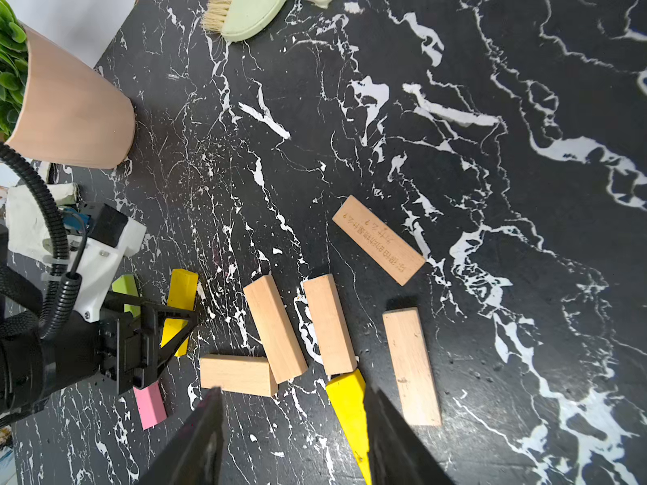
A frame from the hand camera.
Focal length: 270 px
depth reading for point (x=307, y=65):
27 cm
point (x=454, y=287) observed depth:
21 cm
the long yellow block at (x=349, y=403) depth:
22 cm
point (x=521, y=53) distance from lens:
20 cm
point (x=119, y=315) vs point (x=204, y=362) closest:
point (x=119, y=315)
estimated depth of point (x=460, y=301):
21 cm
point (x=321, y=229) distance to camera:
25 cm
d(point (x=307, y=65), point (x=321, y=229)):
15 cm
